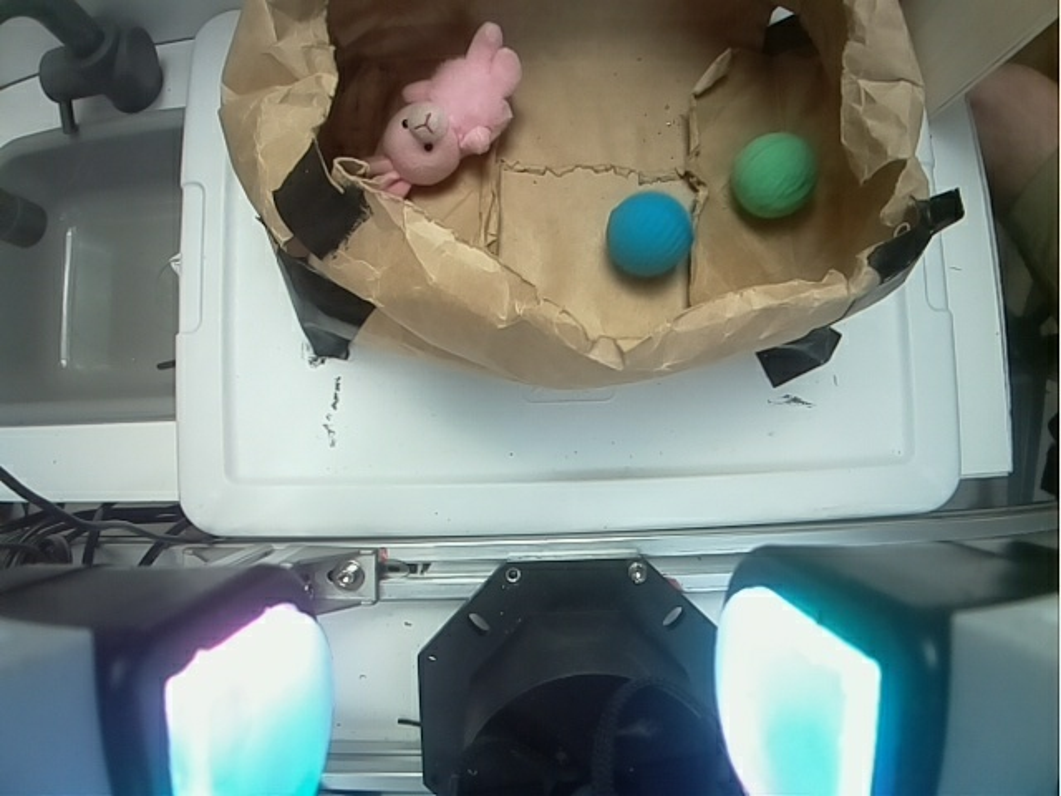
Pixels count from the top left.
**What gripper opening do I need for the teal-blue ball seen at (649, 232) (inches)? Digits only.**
1.6

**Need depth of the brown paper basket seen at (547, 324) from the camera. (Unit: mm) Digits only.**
158

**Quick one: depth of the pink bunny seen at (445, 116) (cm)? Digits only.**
25.9

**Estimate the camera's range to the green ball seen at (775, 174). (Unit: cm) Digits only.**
25.6

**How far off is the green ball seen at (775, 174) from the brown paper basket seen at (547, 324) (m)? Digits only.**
0.177

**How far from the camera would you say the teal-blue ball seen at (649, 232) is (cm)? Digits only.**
26.4

